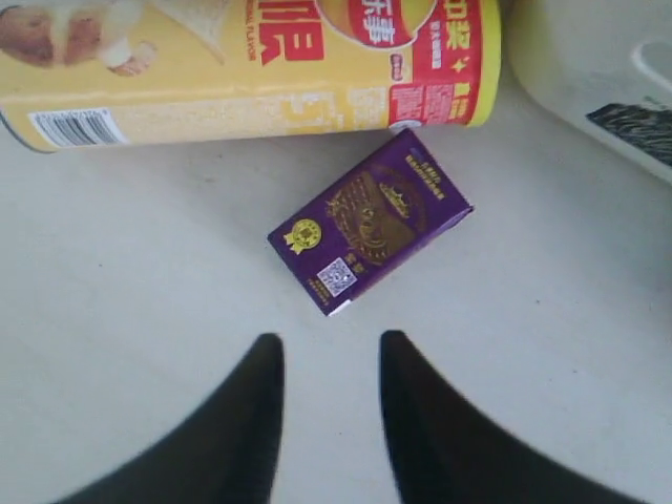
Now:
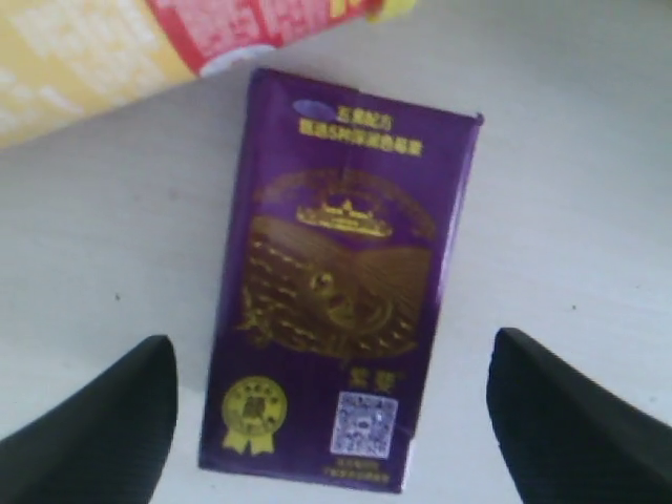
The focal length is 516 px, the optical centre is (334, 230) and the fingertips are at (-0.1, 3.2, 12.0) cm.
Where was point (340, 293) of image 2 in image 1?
[371, 223]
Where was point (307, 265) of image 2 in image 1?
[368, 202]
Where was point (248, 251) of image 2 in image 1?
[353, 179]
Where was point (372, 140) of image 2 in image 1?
[427, 181]
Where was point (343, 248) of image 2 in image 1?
[386, 208]
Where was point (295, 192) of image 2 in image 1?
[386, 175]
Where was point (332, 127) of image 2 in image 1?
[417, 166]
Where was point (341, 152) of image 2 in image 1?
[414, 176]
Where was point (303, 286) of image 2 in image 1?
[360, 208]
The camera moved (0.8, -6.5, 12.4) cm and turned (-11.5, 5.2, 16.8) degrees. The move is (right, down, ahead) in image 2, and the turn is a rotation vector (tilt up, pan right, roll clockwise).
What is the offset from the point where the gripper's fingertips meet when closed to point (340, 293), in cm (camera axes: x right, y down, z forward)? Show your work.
In image 1: (371, 223)
Lens distortion: small
Corrected for the turn = (371, 223) rotated by (11.5, -5.2, -16.8) degrees = (306, 115)
Shift in y = 115 - 293 = -178 px
Pixels from centre = 115 - 230 = -115 px
Depth = (focal length * move down - pixels from centre * move ahead) / shift = (516 * (-6.5) - (-115) * 12.4) / (-178) = (-3354 - (-1426)) / (-178) = -1928 / (-178) = 10.8 cm
Right of the camera = (x - centre x) * depth / focal length = (340 - 334) * 10.8 / 516 = 0.1 cm
Down from the camera = (y - centre y) * depth / focal length = (293 - 230) * 10.8 / 516 = 1.3 cm
Offset = (right, down, depth) - fingertips = (0.1, 1.3, 10.8) - (-0.1, 3.2, 12.0) = (0.2, -1.9, -1.2) cm
Is that point where the fingertips would close? no
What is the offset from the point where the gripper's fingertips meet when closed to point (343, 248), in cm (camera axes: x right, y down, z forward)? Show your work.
In image 1: (386, 208)
Lens distortion: small
Corrected for the turn = (386, 208) rotated by (11.5, -5.2, -16.8) degrees = (316, 96)
Shift in y = 96 - 248 = -152 px
Pixels from centre = 96 - 230 = -134 px
Depth = (focal length * move down - pixels from centre * move ahead) / shift = (516 * (-6.5) - (-134) * 12.4) / (-152) = (-3354 - (-1661.6)) / (-152) = -1692.4 / (-152) = 11.1 cm
Right of the camera = (x - centre x) * depth / focal length = (343 - 334) * 11.1 / 516 = 0.2 cm
Down from the camera = (y - centre y) * depth / focal length = (248 - 230) * 11.1 / 516 = 0.4 cm
Offset = (right, down, depth) - fingertips = (0.2, 0.4, 11.1) - (-0.1, 3.2, 12.0) = (0.3, -2.8, -0.9) cm
Is that point where the fingertips would close? no
